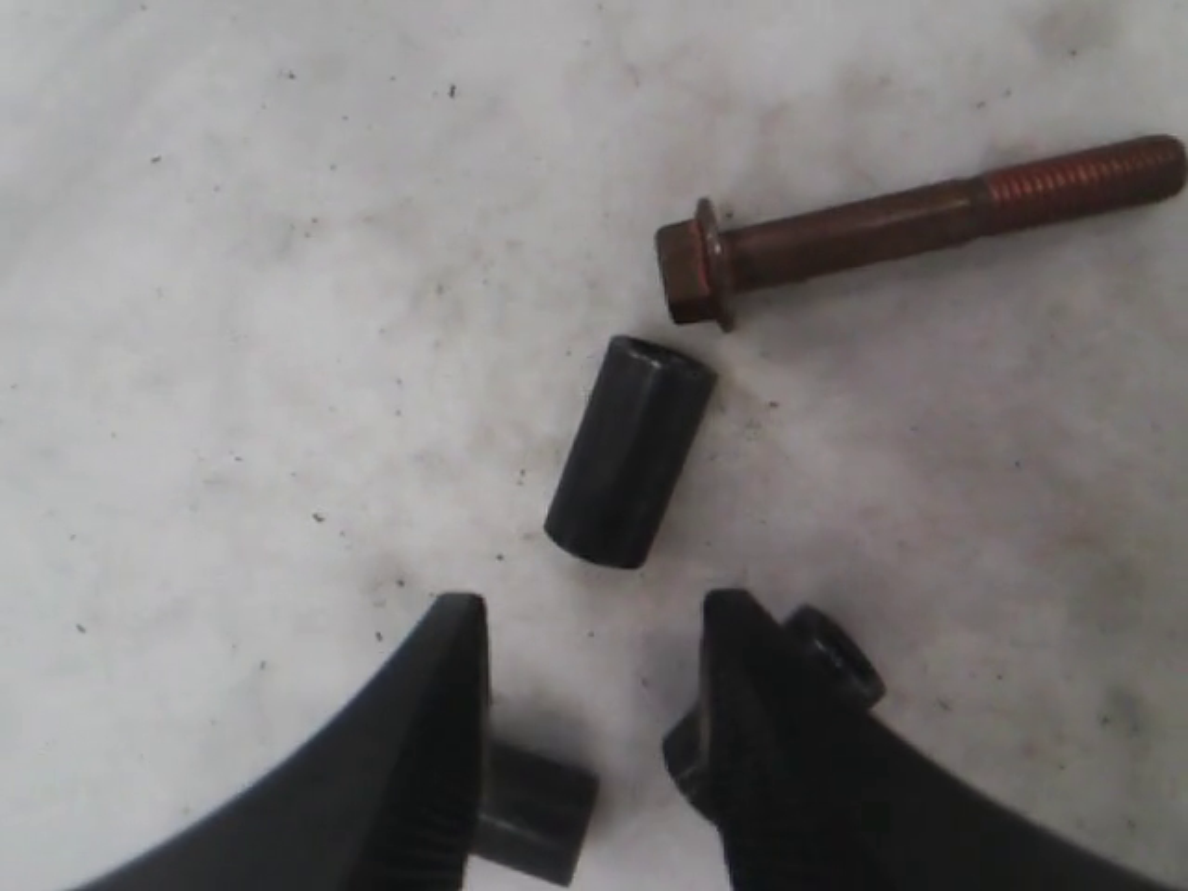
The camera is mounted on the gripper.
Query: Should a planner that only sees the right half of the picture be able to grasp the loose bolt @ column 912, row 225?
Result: Yes.
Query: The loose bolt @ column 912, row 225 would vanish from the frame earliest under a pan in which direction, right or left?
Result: Left.
